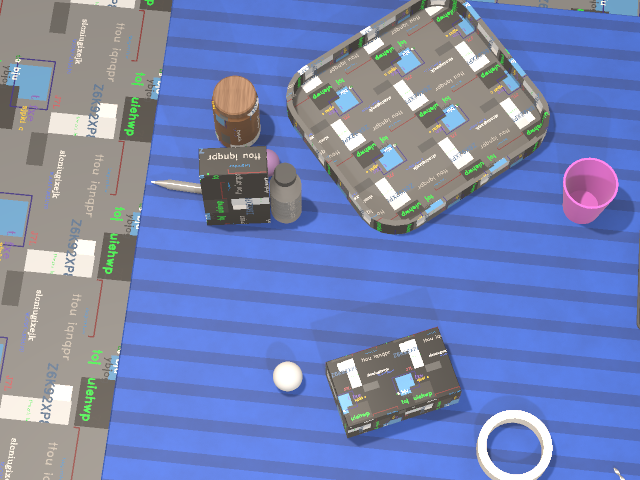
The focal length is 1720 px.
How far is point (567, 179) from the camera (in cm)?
235.6
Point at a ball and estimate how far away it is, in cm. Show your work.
Position in the image: (287, 376)
Edges: (273, 376), (301, 376)
Size in pixels = 301 - 273 = 28 px
Real size ~ 3.7 cm
Depth = focal length * real size / size in pixels = 1720 * 3.7 / 28 = 227.3 cm
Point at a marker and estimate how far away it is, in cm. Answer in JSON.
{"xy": [180, 185], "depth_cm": 240.7}
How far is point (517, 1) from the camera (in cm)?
339.2
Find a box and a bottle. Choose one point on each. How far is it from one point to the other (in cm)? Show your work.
Box: pixel (235, 185), depth ~ 226.7 cm
Bottle: pixel (285, 194), depth ~ 230.9 cm
Gap across the image ~ 6.6 cm
Depth gap = 230.9 - 226.7 = 4.2 cm
Straight-line distance = sqrt(gap across the image**2 + depth gap**2) = sqrt(6.6**2 + 4.2**2) = 7.8 cm
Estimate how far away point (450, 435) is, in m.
2.298
